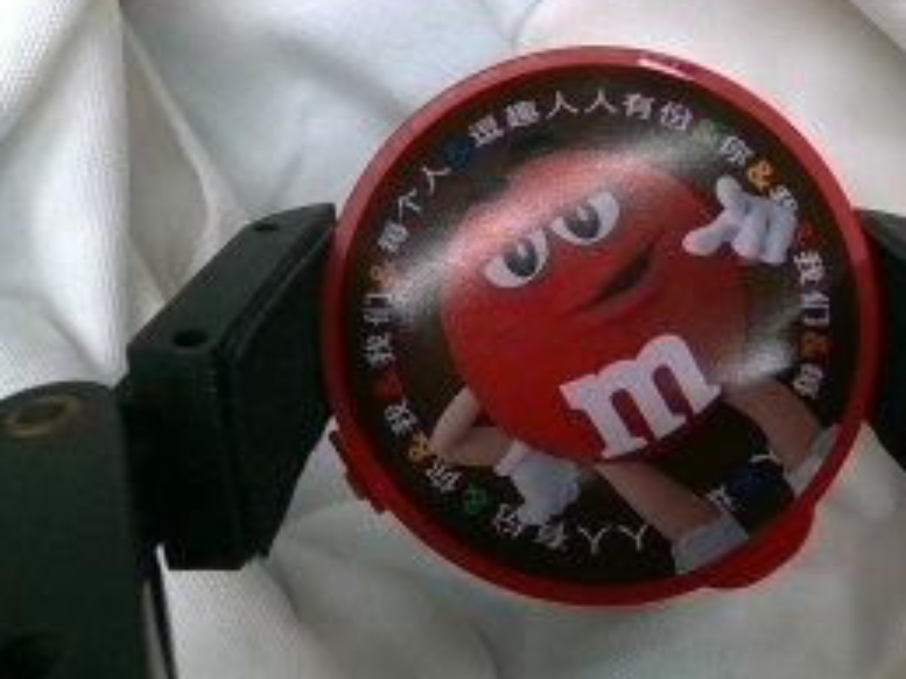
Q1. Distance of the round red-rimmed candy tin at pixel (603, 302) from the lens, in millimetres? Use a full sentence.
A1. The estimated depth of the round red-rimmed candy tin at pixel (603, 302) from the camera is 74 mm.

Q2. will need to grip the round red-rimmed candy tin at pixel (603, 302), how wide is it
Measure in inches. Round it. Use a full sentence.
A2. From the image, the width of the round red-rimmed candy tin at pixel (603, 302) is estimated at 2 in.

